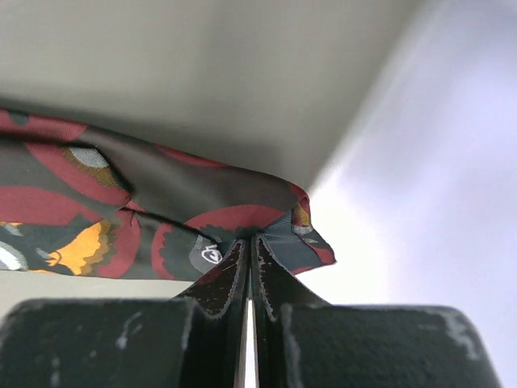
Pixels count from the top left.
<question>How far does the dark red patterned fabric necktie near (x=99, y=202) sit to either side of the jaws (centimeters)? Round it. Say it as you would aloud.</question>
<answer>left by six centimetres</answer>
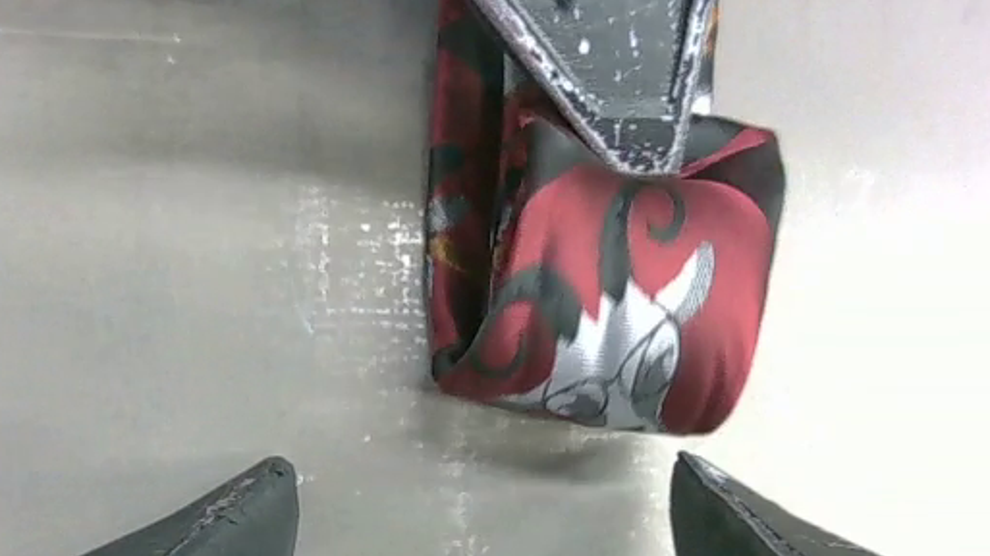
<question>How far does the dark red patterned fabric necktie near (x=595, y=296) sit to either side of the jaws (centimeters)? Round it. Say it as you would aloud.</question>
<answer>right by two centimetres</answer>
